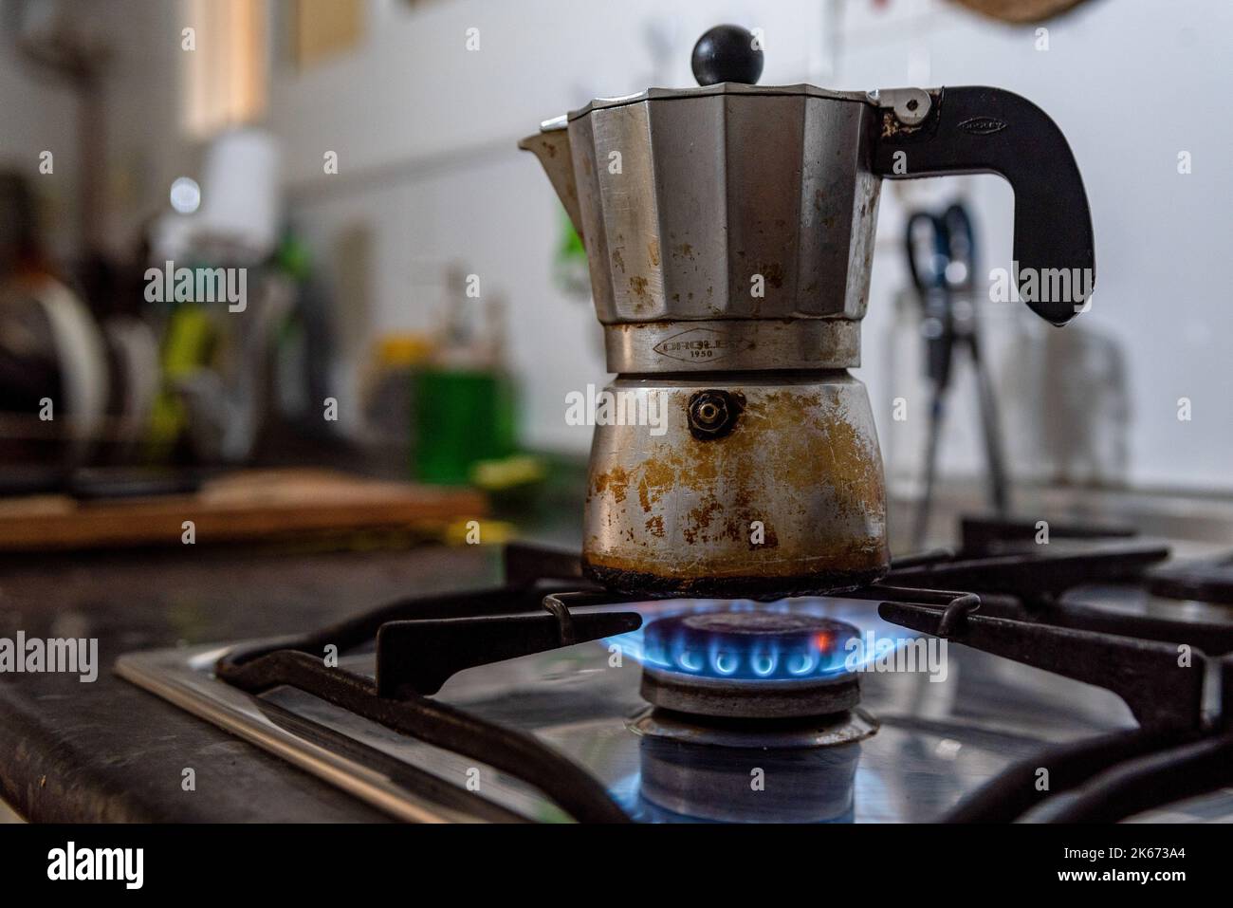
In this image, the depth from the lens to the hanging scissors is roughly 0.872 metres.
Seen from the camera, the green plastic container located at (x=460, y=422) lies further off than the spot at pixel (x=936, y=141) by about 0.795 metres.
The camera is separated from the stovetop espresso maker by 0.552 metres.
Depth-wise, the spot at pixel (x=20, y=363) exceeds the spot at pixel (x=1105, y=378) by 0.925 metres.
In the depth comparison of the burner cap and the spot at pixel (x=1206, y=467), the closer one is the burner cap.
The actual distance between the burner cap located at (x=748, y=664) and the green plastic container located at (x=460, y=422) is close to 0.820 metres.
